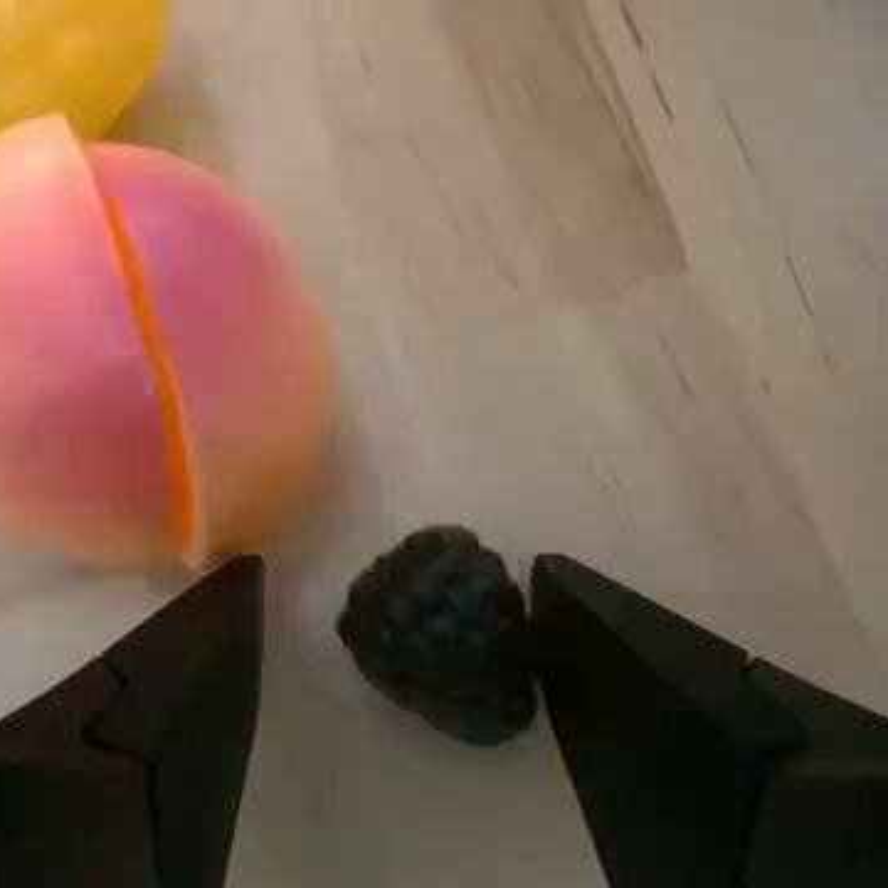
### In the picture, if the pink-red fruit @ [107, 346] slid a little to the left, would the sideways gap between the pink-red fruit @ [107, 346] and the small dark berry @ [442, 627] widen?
Yes.

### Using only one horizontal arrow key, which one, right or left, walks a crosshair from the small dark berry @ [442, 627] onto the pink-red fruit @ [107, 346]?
Left.

